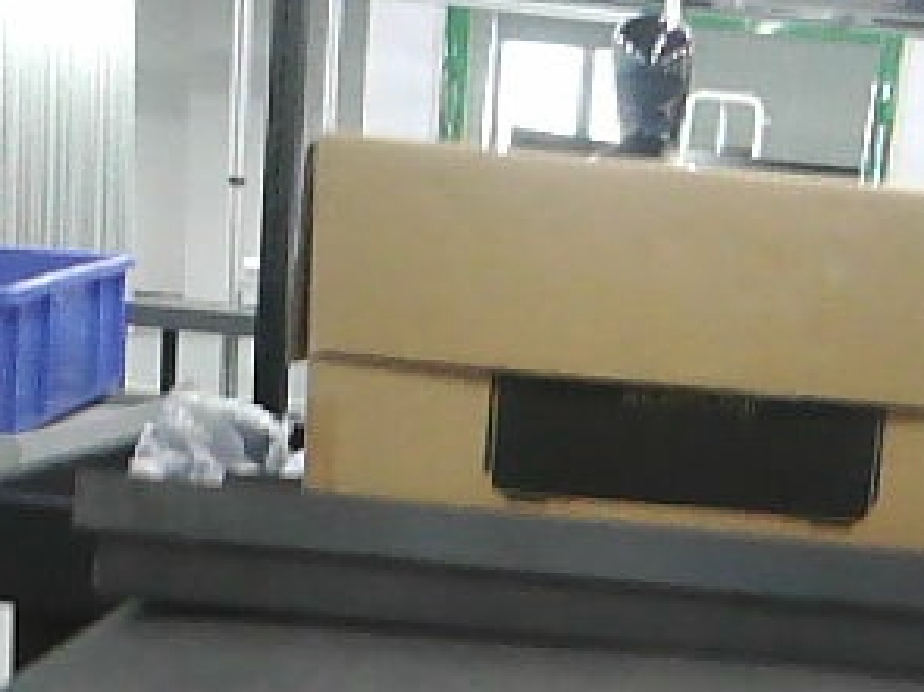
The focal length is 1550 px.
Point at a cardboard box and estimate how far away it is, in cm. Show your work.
Position in the image: (477, 283)
Opposite edges: (671, 518), (702, 175)
Size in pixels = √((702 - 671)² + (518 - 175)²) = 344 px
Actual size ≈ 20.8 cm
Distance from the camera = focal length · actual size / size in pixels = 1550 · 20.8 / 344 = 93.7 cm
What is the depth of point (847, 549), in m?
0.924
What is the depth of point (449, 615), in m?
0.943
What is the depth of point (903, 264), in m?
0.922
